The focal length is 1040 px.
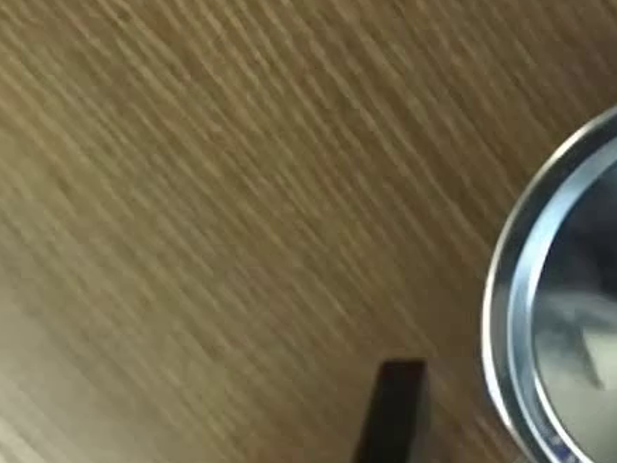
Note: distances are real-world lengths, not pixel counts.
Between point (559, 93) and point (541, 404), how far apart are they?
6.7 centimetres

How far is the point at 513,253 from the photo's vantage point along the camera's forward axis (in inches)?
8.51

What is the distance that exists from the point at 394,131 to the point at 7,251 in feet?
0.300

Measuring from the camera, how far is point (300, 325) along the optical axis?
0.241m

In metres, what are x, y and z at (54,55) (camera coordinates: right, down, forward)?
(-0.051, -0.037, 0.238)

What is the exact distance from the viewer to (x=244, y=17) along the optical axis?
22.6 cm

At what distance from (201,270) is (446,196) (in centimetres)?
5.8

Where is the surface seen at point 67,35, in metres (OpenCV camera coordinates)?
(-0.048, -0.041, 0.236)

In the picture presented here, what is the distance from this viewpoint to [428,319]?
0.233 meters

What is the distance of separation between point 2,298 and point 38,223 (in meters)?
0.021

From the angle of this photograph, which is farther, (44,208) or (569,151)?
(44,208)

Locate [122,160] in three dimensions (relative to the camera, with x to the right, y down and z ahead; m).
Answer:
(-0.039, -0.015, 0.240)

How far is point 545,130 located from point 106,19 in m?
0.094

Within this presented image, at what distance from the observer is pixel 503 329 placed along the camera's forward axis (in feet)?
0.723

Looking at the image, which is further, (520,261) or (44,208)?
(44,208)

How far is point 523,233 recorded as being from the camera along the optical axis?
0.704 ft

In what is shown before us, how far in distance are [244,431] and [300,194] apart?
5.9 cm

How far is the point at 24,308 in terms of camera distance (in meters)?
0.254

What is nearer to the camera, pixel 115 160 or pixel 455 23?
pixel 455 23

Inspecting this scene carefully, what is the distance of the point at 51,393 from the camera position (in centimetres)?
25.8

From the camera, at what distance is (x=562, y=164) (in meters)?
0.209
